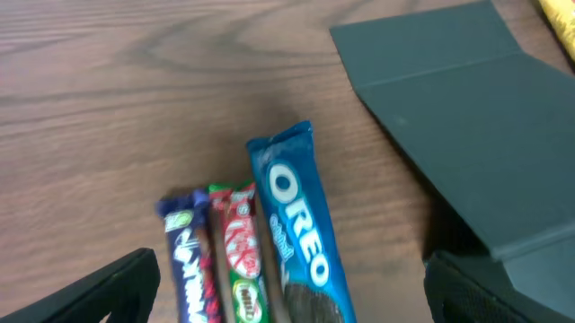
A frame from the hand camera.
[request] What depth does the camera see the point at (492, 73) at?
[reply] Roughly 27.9 cm.
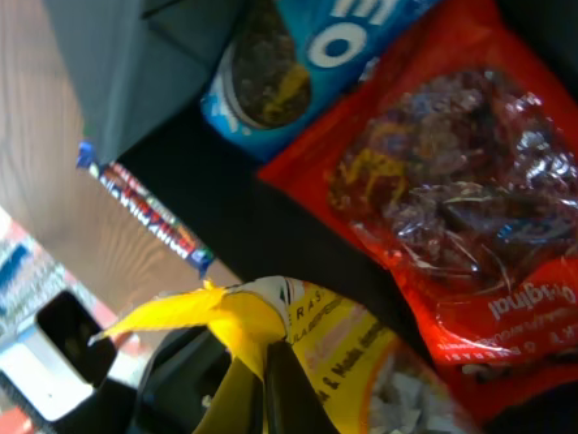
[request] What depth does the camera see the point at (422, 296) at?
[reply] Roughly 17.8 cm.
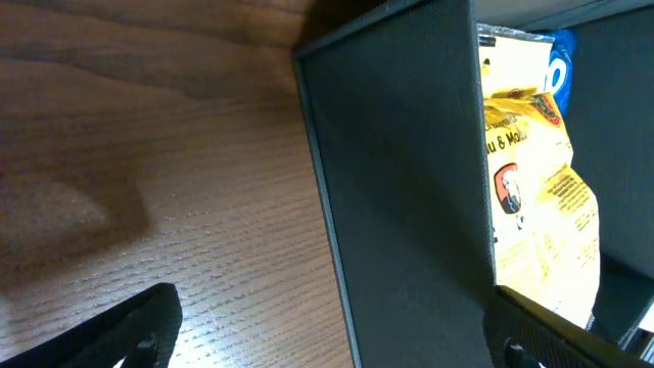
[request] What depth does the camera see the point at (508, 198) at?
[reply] Roughly 12.1 cm.
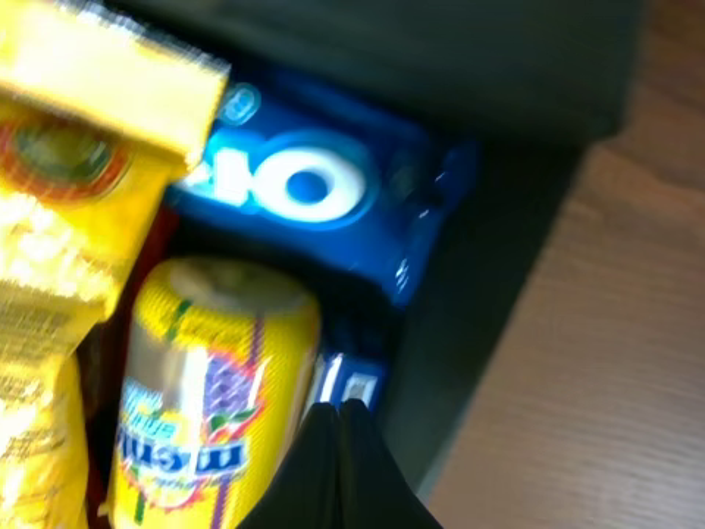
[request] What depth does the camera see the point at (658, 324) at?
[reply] Roughly 19.9 cm.
